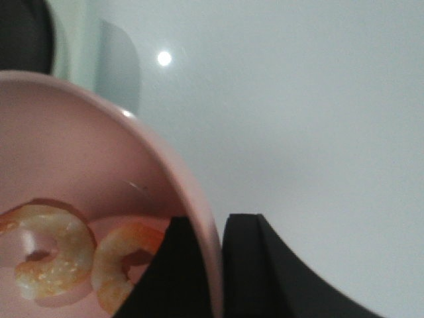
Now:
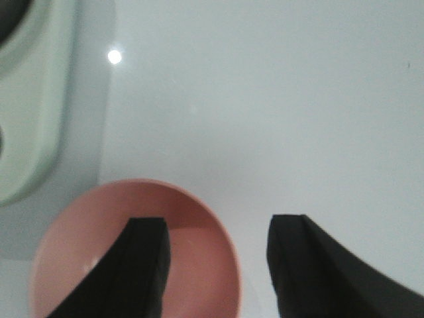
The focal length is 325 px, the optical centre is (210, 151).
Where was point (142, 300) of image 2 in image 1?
on the gripper
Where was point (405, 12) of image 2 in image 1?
out of view
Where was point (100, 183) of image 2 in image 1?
hidden
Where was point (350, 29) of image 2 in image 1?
[408, 67]
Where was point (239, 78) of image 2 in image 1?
[268, 135]
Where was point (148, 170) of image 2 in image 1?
hidden
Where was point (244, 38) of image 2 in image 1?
[275, 86]
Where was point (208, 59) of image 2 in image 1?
[232, 114]
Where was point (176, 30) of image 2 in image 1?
[196, 80]
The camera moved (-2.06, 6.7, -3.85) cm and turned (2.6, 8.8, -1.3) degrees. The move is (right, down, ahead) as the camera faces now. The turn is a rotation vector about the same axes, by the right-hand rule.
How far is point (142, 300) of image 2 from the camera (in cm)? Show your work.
Match in image 1: it moves with the camera, so can't triangulate
Depth by eye ≈ 7.2 cm
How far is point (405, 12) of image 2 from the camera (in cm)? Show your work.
Match in image 1: out of view, so can't triangulate
Depth by eye ≈ 31.9 cm
